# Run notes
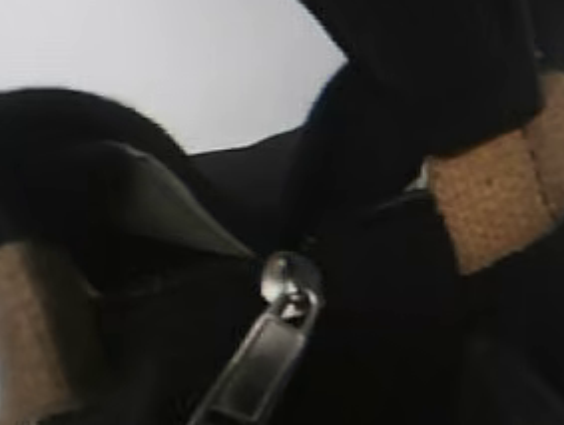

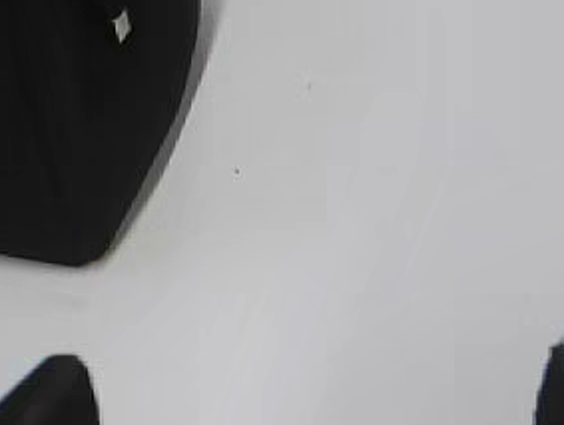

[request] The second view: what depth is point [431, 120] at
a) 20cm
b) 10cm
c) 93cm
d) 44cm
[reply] d)
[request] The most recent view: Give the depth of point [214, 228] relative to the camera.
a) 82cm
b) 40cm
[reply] b)
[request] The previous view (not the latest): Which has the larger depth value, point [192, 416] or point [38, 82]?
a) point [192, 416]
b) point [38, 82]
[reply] b)
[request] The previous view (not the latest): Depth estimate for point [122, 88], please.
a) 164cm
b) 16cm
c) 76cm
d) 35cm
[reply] d)
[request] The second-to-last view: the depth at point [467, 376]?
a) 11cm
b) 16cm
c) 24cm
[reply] a)
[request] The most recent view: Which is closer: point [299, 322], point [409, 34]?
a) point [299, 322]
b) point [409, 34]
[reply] a)
